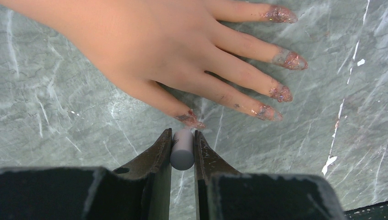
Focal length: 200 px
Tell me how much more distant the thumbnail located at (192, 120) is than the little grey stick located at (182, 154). ~1.8 in
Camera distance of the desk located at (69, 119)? ~6.6 in
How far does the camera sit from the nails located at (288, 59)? ~5.9 in
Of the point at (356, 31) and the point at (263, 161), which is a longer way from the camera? the point at (263, 161)
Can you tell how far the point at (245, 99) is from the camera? ~6.2 in
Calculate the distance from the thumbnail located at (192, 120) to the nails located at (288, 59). ~3.5 in
